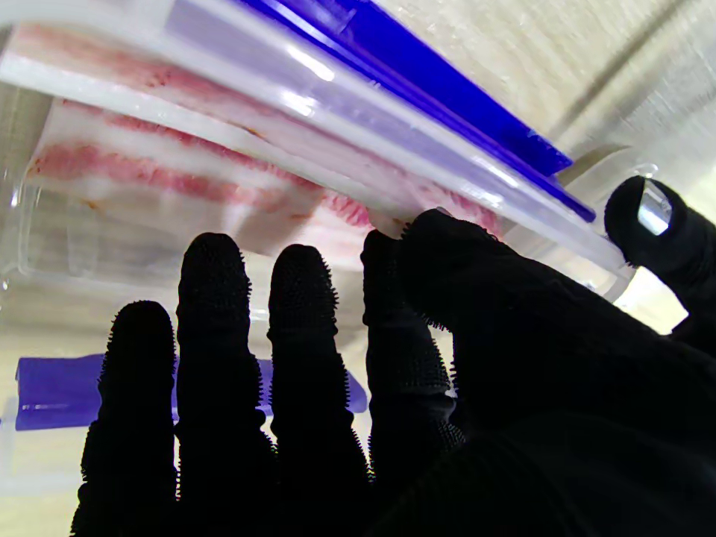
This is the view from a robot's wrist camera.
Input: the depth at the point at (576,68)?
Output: about 6.3 in
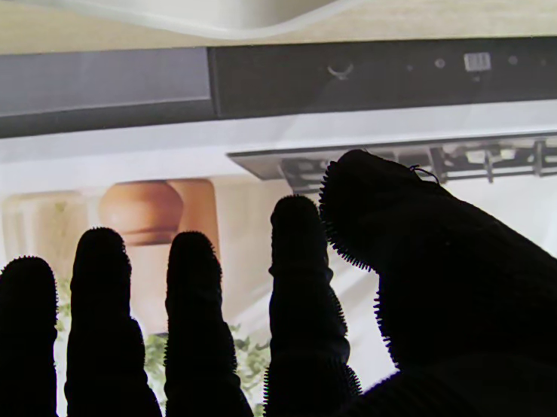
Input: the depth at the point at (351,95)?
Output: about 16.1 in
